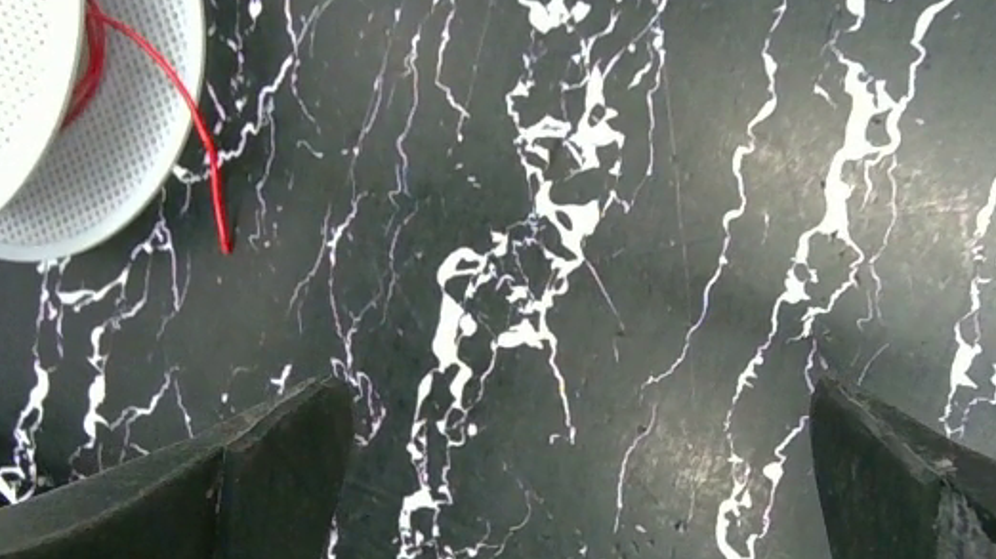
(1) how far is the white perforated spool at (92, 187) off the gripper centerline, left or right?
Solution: Should be 23.4 cm to the left.
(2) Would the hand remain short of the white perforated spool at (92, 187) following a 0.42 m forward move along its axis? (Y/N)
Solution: N
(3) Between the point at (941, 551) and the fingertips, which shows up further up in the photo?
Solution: In the photo, the fingertips appear further up.
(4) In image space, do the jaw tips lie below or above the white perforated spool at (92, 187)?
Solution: The jaw tips appear below the white perforated spool at (92, 187) in the frame.
